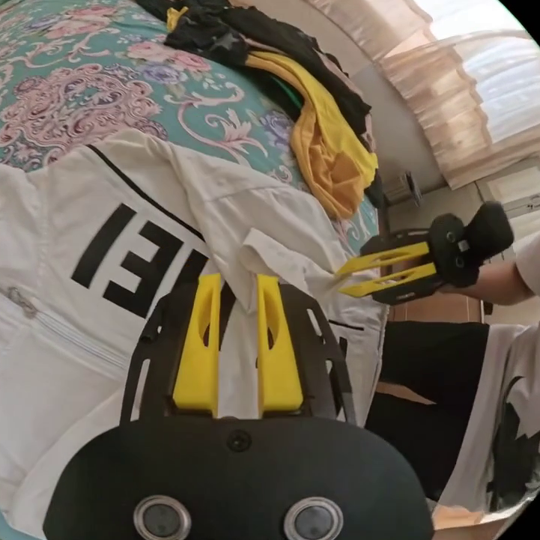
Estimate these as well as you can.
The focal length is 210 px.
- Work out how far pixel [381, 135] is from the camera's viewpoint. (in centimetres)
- Maybe 172.4 cm.
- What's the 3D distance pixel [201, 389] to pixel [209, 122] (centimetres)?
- 36.3 cm
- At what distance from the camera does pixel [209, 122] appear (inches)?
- 11.2 in.
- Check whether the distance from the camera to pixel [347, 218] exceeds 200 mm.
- Yes.
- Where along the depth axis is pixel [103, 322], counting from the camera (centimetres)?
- It's 15.1 cm away.
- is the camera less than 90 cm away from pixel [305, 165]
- Yes.
